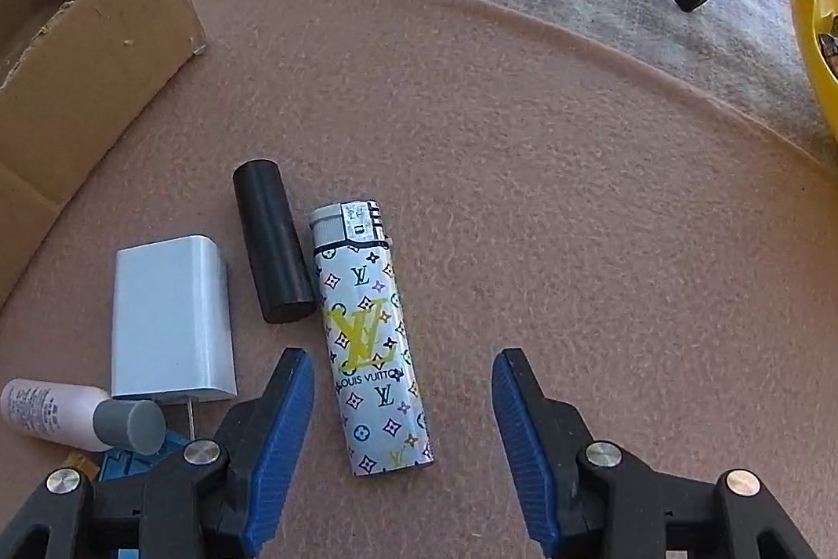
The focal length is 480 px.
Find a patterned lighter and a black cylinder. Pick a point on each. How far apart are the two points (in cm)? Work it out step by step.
Patterned lighter: pixel (375, 382), depth ≈ 12.7 cm
Black cylinder: pixel (283, 284), depth ≈ 13.6 cm
Difference across the image ≈ 3.7 cm
Depth difference = 13.6 - 12.7 = 0.9 cm
Distance = √(difference across the image² + depth difference²) = √(3.7² + 0.9²) = 3.8 cm
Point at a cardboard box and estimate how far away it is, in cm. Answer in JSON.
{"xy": [74, 22], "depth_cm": 12.4}
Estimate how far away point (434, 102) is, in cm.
17.6
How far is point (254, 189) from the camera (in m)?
0.148
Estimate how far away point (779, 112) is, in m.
0.176
